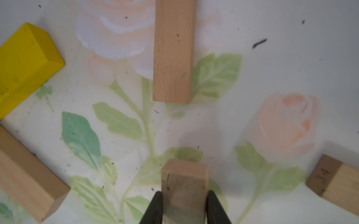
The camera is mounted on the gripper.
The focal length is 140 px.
pixel (224, 69) depth (from camera) - 10.1 cm
depth to the pale wood block at (185, 176) - 8.7 cm
depth to pixel (295, 188) - 10.1 cm
farther from lens, pixel (21, 207) or pixel (269, 146) - pixel (21, 207)
greater camera distance (pixel (215, 72), pixel (44, 171)) - pixel (44, 171)
Euclidean the pale wood block at (185, 176)–pixel (215, 72) - 7.0 cm
